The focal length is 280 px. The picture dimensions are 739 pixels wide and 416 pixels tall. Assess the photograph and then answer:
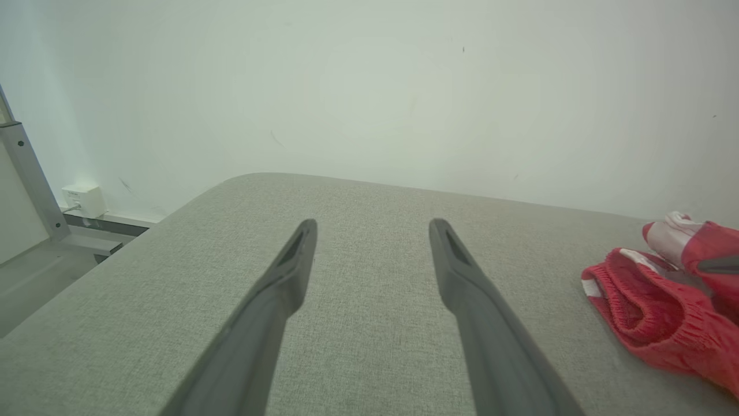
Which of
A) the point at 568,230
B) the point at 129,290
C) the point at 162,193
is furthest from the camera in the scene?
the point at 162,193

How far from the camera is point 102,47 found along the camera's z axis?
0.608m

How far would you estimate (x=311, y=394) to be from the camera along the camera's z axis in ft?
0.635

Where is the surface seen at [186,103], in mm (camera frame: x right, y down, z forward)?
(-437, -279, 648)

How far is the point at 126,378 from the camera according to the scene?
0.187 metres

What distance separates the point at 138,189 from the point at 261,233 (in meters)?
0.682

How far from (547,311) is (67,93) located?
1107mm

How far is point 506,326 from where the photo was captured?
0.066 metres

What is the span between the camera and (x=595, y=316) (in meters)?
0.263

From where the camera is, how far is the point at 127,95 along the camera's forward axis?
65.2 centimetres

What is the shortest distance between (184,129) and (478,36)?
70.1 cm

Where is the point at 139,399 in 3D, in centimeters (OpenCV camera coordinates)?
(-15.3, 11.9, 17.6)

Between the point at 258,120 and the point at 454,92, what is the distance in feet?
1.466

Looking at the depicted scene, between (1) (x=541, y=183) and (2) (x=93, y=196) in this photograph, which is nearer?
(1) (x=541, y=183)

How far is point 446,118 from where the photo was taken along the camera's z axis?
0.614 m

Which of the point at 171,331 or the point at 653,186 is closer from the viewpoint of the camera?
the point at 171,331

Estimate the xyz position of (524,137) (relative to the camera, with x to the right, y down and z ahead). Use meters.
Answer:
(0.343, -0.184, 0.614)

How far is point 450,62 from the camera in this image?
565 millimetres

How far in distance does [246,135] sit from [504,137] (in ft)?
1.974

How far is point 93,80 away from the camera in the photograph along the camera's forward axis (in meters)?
0.644

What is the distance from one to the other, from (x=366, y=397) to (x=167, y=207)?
839 mm

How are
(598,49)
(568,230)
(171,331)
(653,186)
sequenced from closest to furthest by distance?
1. (171,331)
2. (568,230)
3. (598,49)
4. (653,186)

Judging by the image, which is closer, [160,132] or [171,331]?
[171,331]
